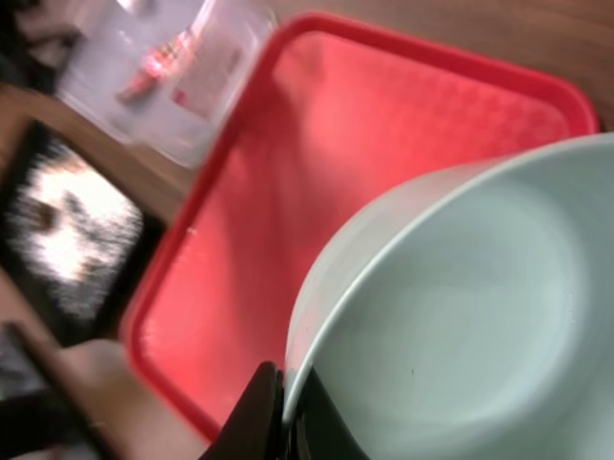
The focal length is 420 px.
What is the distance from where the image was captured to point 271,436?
6.4cm

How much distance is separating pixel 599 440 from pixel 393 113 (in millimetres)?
288

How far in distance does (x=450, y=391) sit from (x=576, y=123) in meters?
0.257

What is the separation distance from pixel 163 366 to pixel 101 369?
89 mm

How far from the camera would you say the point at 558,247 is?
137 millimetres

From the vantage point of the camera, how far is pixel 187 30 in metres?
0.471

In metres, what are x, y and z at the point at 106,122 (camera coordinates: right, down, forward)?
(-0.249, -0.134, 0.501)

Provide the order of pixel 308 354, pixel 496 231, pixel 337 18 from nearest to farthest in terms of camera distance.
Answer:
1. pixel 308 354
2. pixel 496 231
3. pixel 337 18

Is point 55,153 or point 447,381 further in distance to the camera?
point 55,153

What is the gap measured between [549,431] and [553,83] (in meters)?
0.265

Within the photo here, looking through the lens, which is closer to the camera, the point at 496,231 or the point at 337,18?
the point at 496,231

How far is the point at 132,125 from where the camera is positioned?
0.484 metres

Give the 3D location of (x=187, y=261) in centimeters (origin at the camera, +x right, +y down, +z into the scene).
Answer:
(-12.5, 3.3, 42.7)

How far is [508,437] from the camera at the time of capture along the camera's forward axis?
14.4cm

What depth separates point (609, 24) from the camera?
0.321 meters

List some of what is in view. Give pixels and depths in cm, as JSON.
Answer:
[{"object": "pale mint-green bowl", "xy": [494, 294], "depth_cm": 14.3}]

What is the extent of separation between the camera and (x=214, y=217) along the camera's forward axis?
422mm

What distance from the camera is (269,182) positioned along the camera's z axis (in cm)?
40.4
